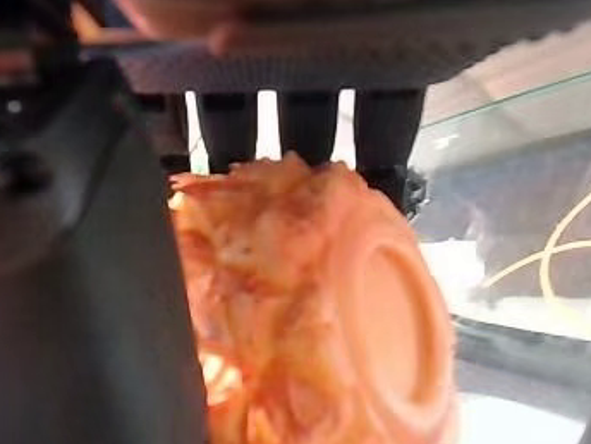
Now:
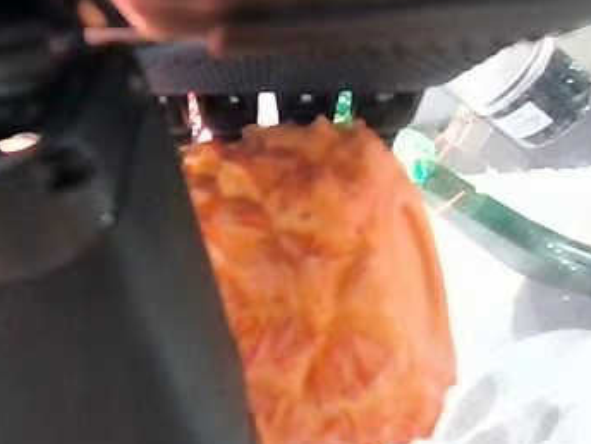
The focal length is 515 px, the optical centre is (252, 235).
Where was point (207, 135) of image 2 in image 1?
hidden
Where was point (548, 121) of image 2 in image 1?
hidden
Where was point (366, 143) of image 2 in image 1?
moved
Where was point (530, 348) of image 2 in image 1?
hidden
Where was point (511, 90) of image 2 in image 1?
hidden
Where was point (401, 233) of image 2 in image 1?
moved
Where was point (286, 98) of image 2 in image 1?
on the gripper
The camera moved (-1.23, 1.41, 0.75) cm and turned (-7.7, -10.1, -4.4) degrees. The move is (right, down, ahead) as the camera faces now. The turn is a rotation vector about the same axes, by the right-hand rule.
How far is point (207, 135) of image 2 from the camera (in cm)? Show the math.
Same point in image 1: hidden, so can't triangulate
Depth ≈ 12.7 cm
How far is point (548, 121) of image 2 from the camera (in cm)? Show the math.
Same point in image 1: hidden, so can't triangulate
Depth ≈ 37.7 cm
